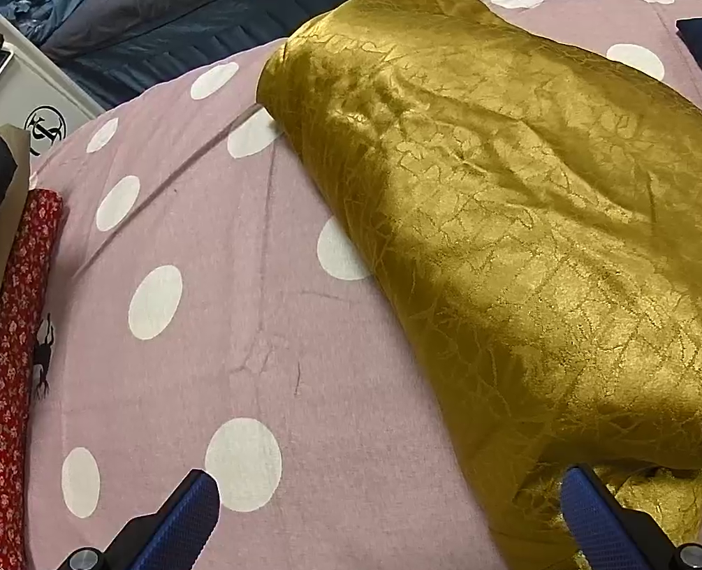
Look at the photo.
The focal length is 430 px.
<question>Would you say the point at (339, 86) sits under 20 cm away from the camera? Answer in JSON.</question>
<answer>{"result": false}</answer>
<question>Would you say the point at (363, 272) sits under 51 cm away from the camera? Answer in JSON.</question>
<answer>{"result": true}</answer>
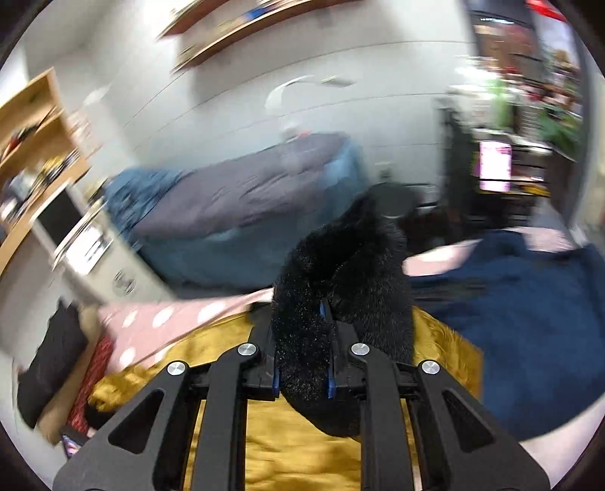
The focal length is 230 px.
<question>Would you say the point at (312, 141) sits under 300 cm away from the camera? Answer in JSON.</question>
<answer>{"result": true}</answer>
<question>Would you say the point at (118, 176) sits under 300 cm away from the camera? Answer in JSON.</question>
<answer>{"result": true}</answer>
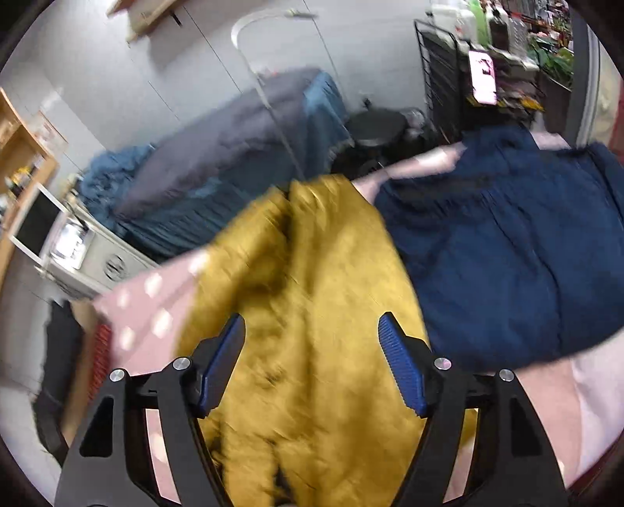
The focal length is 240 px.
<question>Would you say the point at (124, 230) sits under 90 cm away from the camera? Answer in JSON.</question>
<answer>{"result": false}</answer>
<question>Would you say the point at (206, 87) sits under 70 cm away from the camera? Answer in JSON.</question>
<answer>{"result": false}</answer>
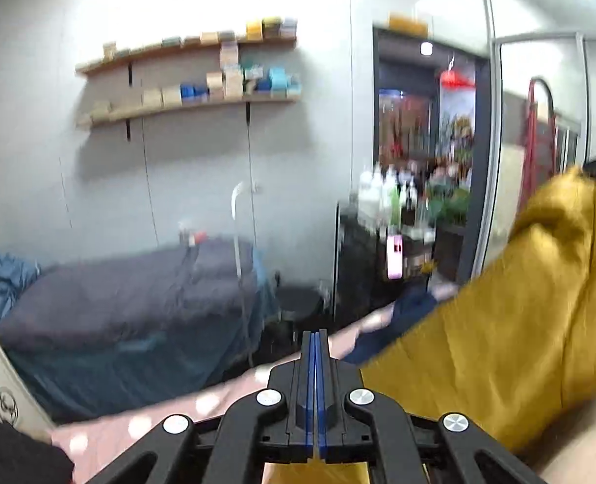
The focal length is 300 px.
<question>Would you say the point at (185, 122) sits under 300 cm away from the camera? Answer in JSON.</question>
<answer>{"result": true}</answer>
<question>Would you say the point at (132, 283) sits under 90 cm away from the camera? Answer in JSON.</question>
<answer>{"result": false}</answer>
